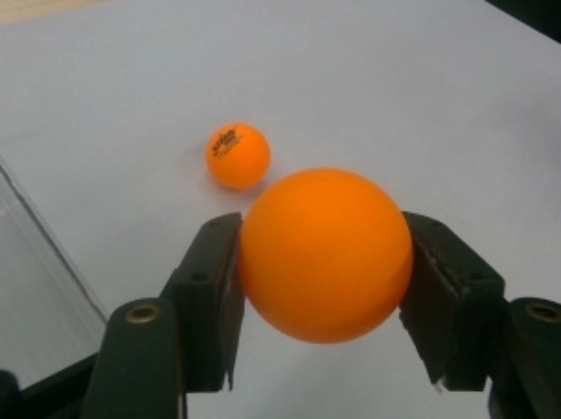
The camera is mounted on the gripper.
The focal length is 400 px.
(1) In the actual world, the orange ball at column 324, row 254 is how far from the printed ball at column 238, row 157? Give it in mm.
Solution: About 171mm apart.
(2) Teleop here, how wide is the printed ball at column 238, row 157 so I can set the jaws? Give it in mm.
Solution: My estimate is 37mm.
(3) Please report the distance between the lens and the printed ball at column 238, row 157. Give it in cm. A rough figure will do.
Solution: Maybe 23cm.
